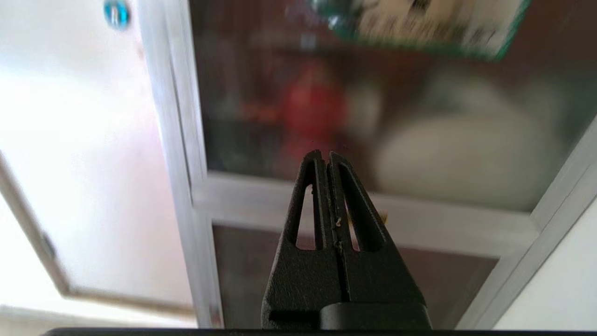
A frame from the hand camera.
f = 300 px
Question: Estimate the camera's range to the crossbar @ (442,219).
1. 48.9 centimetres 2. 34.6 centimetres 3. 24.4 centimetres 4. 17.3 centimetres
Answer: 1

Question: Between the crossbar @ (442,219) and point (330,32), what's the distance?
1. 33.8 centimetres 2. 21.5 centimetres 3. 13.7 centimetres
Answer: 1

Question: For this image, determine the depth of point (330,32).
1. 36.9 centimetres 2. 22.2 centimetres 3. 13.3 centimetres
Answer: 1

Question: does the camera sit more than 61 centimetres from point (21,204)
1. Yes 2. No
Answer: 1

